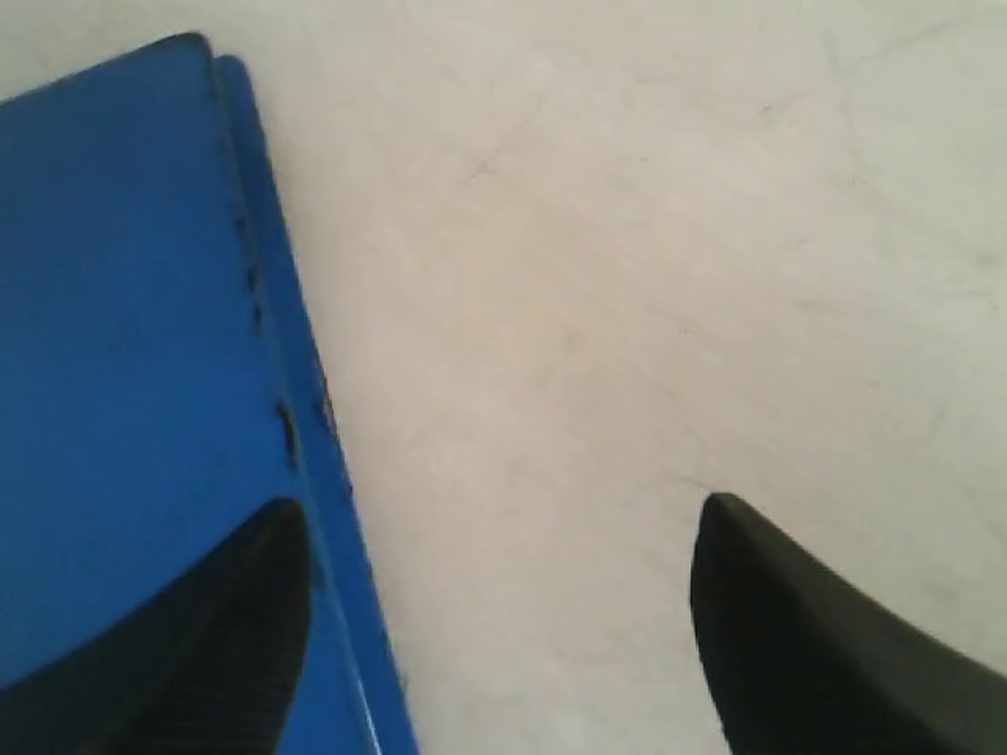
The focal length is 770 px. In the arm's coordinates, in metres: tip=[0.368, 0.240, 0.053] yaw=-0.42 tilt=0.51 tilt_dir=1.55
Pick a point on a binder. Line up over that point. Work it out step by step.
Binder: at (128, 345)
Spot straight below the gripper: (548, 511)
Error right in the image ≈ -0.100 m
Error up in the image ≈ 0.037 m
Image right, in the arm's axes = (cos(yaw), sin(yaw)) = (cos(-0.42), sin(-0.42)) = (0.913, -0.408)
Image up, in the arm's axes = (-sin(yaw), cos(yaw)) = (0.408, 0.913)
Move = error right · image right + error up · image up = -0.100 · (0.913, -0.408) + 0.037 · (0.408, 0.913) = (-0.076, 0.075) m
Goal = tip + move = (0.368, 0.240) + (-0.076, 0.075) = (0.292, 0.315) m
Distance to move = √((-0.076)² + 0.075²) = 0.107 m
Already lined up (within 0.02 m)? 0.107 ≥ 0.02, so no
